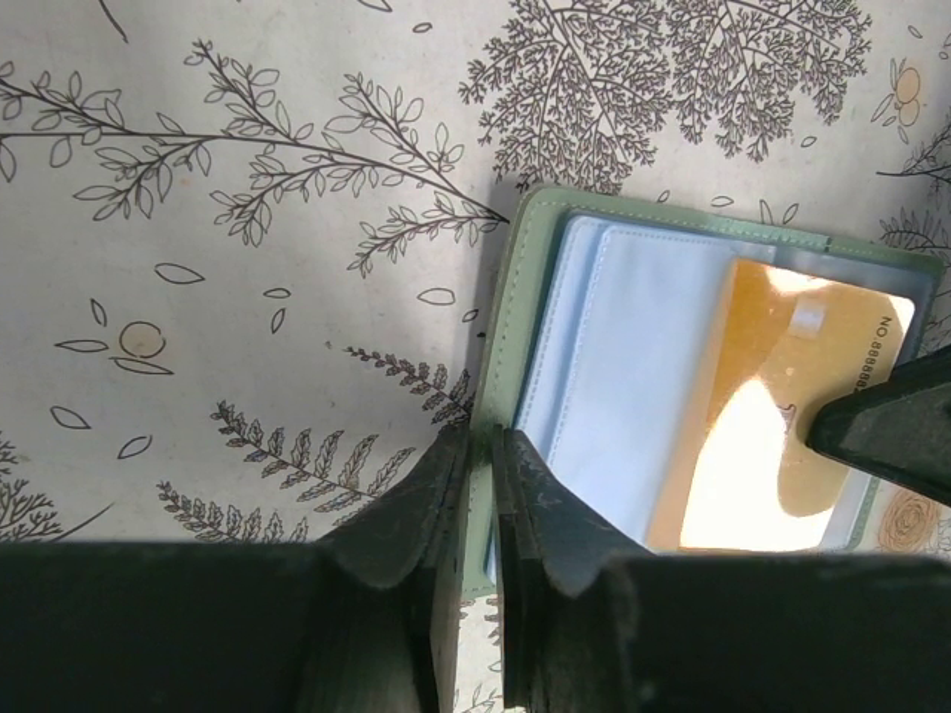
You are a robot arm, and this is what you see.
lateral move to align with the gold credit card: right 9.0 cm
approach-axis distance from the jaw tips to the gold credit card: 3.8 cm
